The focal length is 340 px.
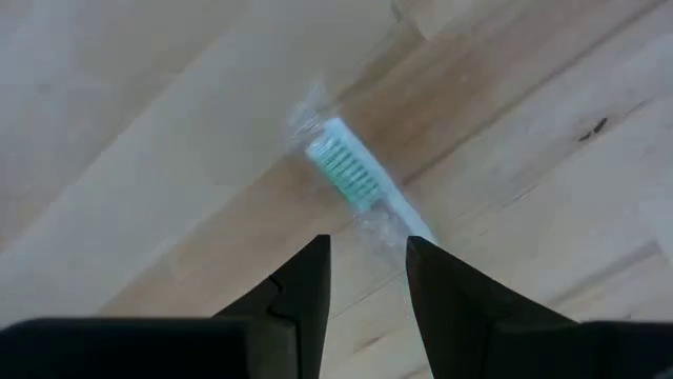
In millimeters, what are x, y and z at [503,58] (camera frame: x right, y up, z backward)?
(53, 42, -108)

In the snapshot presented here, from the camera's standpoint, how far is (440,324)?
3.08 inches

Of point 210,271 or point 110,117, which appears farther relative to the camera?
point 210,271

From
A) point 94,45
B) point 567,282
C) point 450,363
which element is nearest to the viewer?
point 450,363

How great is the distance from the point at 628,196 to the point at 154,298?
0.624 ft

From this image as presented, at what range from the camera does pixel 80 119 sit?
12.0 centimetres

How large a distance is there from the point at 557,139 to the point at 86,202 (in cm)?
17.5

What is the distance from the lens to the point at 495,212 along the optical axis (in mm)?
125

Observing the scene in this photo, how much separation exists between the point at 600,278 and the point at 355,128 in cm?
11.4

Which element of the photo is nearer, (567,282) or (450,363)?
(450,363)

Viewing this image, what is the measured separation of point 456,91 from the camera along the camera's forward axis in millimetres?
112

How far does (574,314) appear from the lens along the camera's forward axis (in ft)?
0.458

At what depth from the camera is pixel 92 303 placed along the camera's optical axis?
14.8cm

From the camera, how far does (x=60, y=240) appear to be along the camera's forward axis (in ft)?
0.451

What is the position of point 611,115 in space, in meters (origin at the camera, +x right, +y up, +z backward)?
(0.092, 0.025, -0.112)

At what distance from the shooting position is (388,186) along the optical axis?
4.86 inches

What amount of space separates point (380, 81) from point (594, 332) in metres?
0.092

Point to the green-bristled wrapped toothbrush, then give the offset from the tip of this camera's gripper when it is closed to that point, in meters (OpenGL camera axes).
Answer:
[352,179], offset (-0.005, 0.022, -0.013)
